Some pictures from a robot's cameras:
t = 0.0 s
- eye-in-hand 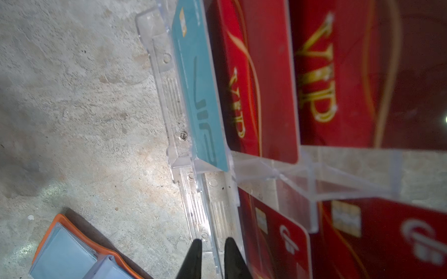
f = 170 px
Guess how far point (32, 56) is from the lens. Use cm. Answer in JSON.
{"answer_cm": 15.1}
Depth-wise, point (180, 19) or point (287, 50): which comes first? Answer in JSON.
{"answer": "point (287, 50)"}
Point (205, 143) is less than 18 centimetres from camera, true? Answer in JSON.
{"answer": true}
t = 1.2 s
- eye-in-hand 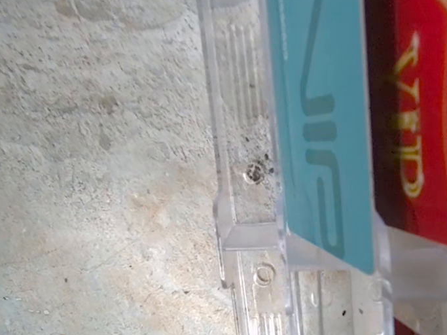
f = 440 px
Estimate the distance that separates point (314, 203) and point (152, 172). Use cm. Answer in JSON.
{"answer_cm": 8.3}
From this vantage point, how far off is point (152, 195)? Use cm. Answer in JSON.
{"answer_cm": 17.8}
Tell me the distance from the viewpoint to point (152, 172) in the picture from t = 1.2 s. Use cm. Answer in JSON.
{"answer_cm": 17.7}
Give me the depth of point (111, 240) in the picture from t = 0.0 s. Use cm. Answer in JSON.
{"answer_cm": 17.5}
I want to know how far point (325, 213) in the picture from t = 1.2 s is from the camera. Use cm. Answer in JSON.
{"answer_cm": 10.5}
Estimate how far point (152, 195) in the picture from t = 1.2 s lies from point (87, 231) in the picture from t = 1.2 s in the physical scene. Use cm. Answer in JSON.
{"answer_cm": 3.1}
